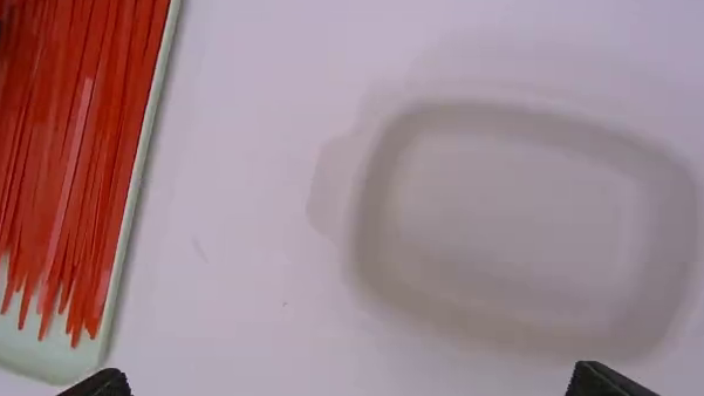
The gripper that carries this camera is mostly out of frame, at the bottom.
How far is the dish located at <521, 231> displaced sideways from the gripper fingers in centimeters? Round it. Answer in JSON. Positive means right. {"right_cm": 11}
